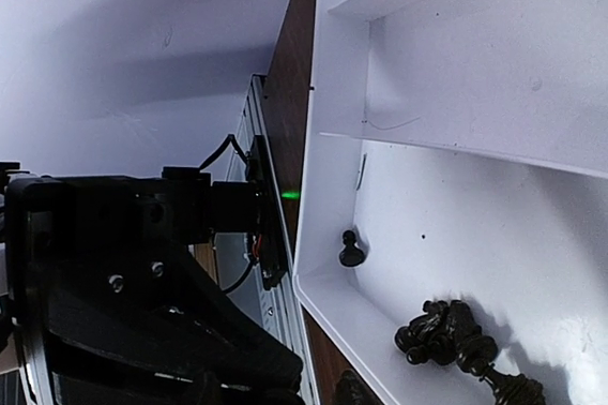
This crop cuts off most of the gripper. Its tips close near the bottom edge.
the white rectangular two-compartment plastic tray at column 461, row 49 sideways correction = 85 mm to the right
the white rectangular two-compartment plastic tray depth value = 142 mm
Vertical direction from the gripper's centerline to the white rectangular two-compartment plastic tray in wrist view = Up
